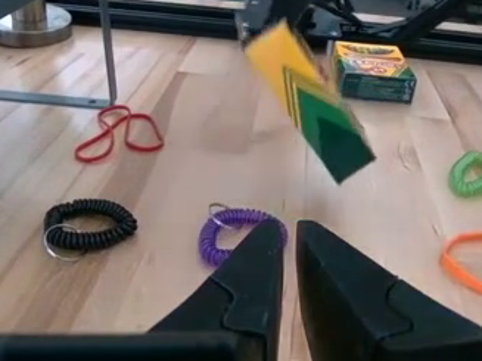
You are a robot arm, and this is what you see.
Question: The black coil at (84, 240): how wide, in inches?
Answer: 2.1

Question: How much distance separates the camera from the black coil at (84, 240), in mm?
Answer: 274

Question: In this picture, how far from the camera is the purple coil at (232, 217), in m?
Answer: 0.304

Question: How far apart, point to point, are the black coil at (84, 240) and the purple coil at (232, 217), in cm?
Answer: 9.0

